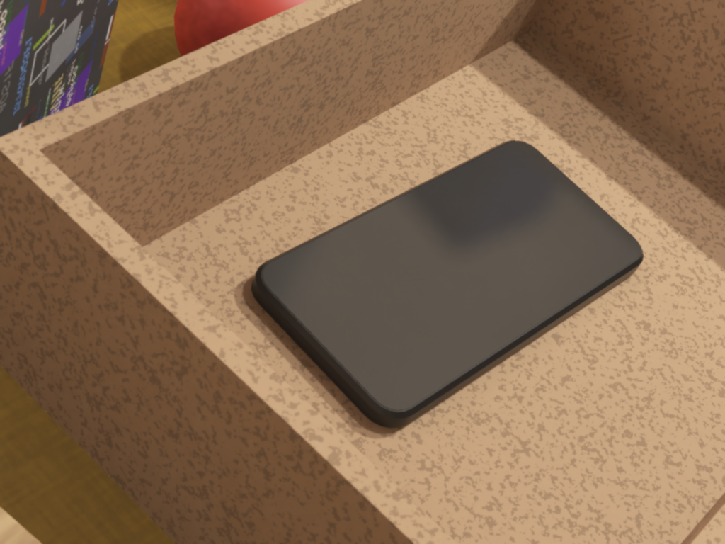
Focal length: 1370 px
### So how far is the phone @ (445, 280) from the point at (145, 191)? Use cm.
10.7

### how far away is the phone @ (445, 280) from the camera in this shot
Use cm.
45.9

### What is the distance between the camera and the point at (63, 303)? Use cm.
35.9

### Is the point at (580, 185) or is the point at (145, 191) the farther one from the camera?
point at (580, 185)

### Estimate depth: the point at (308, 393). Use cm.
42.0

